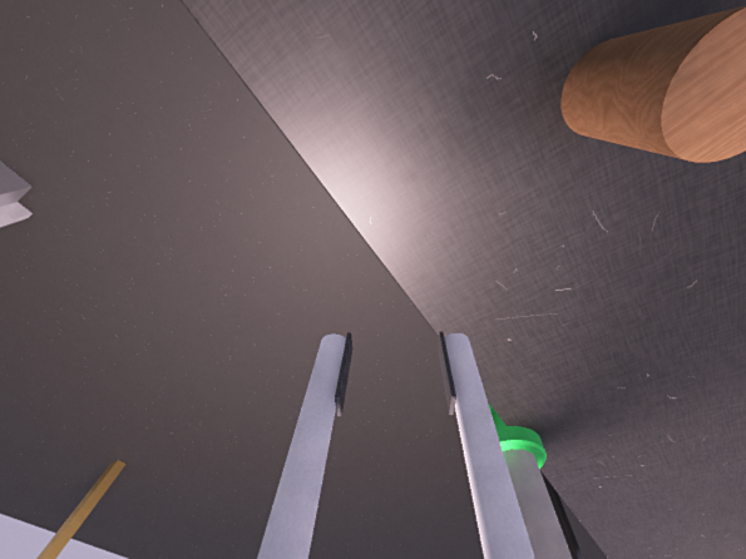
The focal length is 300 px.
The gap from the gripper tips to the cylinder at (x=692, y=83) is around 0.155 meters.
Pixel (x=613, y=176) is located 0.210 meters from the end effector's fingertips.
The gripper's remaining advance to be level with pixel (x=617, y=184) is 0.129 meters.
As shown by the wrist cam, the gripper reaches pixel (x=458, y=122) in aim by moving up.
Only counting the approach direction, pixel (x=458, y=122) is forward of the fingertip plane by 0.131 meters.
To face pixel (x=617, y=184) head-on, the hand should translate 0.168 meters to the right and 0.028 meters up.
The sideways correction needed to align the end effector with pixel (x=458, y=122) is 0.044 meters to the right.
